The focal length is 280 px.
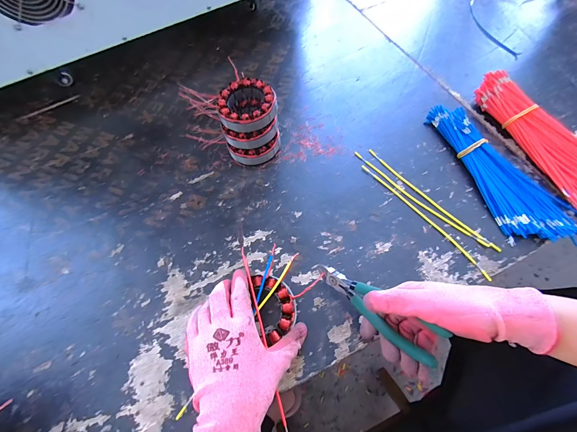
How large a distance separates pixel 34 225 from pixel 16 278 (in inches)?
3.35

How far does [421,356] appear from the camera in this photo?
0.274 meters

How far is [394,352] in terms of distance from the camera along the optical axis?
288mm

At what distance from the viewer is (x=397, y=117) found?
1.564ft

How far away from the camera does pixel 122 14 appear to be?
1.652ft

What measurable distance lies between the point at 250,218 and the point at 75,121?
41.5 centimetres

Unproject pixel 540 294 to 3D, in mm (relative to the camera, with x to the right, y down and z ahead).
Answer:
(211, 66, 231)

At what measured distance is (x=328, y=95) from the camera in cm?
51.6

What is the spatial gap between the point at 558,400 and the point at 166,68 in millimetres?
876

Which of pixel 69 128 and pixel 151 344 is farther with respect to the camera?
pixel 69 128

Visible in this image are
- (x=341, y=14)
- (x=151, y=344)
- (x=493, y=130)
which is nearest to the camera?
(x=151, y=344)

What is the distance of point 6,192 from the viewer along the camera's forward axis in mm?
461

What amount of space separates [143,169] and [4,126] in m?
0.319

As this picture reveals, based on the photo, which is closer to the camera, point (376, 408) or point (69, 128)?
point (69, 128)

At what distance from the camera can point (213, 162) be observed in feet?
1.542

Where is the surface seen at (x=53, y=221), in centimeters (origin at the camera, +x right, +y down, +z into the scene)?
(-36.8, 0.9, 43.3)

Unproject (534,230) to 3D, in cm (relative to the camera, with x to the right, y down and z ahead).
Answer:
(32.0, 1.8, 35.8)

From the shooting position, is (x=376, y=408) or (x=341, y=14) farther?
(x=376, y=408)

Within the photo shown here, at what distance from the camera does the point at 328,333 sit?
1.095 feet

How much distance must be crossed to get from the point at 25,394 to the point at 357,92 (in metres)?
0.646

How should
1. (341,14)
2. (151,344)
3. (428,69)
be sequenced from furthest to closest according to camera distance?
1. (341,14)
2. (428,69)
3. (151,344)

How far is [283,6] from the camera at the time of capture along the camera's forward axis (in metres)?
0.653

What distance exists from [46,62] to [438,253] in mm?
743
